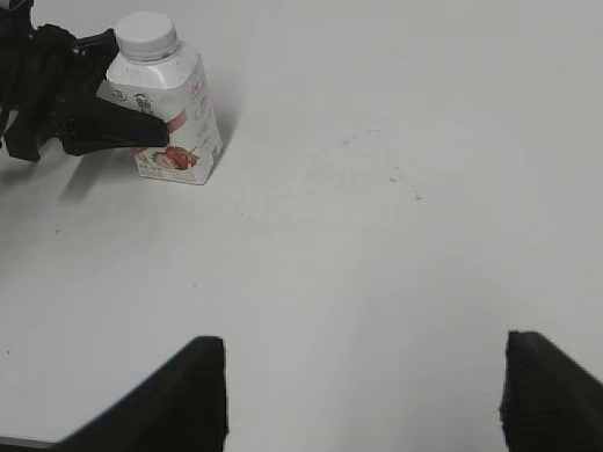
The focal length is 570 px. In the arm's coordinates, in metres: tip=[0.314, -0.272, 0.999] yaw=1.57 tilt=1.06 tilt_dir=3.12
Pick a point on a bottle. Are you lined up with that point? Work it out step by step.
Bottle: at (174, 103)
Going straight down, the gripper lands: below the picture
Error right in the picture ≈ -0.126 m
Error up in the picture ≈ 0.278 m
Picture right, in the arm's axes = (cos(yaw), sin(yaw)) = (cos(1.57), sin(1.57)) = (0.001, 1.000)
Picture up, in the arm's axes = (-sin(yaw), cos(yaw)) = (-1.000, 0.001)
Move = error right × picture right + error up × picture up = -0.126 × (0.001, 1.000) + 0.278 × (-1.000, 0.001) = (-0.278, -0.126) m
New position = tip + move = (0.314, -0.272) + (-0.278, -0.126) = (0.036, -0.398) m
Distance to move = √((-0.278)² + (-0.126)²) = 0.305 m
Lined up (within 0.02 m)? 0.305 ≥ 0.02, so no
